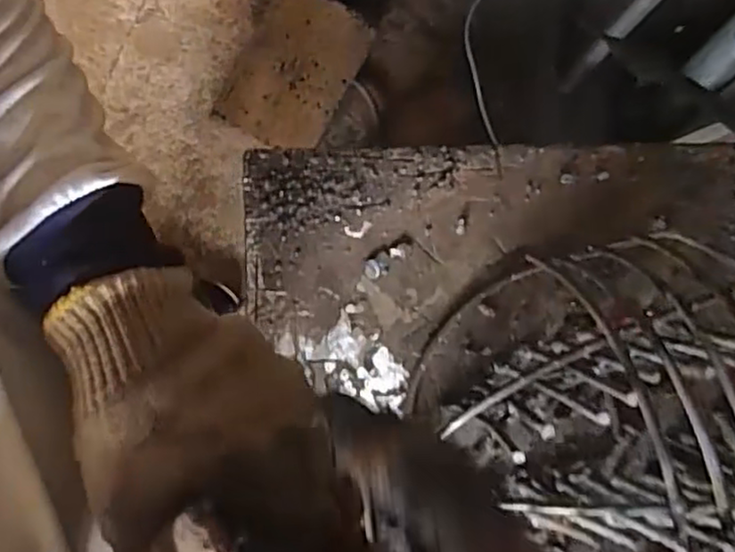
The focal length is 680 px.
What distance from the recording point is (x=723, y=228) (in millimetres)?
453

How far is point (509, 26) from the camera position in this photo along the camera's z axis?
145.8 centimetres

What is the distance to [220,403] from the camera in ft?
0.839

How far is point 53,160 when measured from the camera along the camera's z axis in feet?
0.869

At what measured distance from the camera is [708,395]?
456 mm

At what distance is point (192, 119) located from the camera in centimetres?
127.7

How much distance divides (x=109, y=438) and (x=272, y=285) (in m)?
0.163

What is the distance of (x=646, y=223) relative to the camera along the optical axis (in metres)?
0.441

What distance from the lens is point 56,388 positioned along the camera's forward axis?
290 mm

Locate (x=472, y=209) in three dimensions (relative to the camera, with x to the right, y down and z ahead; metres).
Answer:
(0.061, -0.044, 0.423)

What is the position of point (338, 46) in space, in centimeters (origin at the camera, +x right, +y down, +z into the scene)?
(-5.6, -42.0, 119.0)

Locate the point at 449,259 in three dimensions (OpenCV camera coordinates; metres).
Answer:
(0.046, -0.013, 0.422)

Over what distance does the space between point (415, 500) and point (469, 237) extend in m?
0.252

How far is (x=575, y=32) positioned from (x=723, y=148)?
102.1 centimetres

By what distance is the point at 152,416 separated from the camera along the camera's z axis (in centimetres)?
25.1
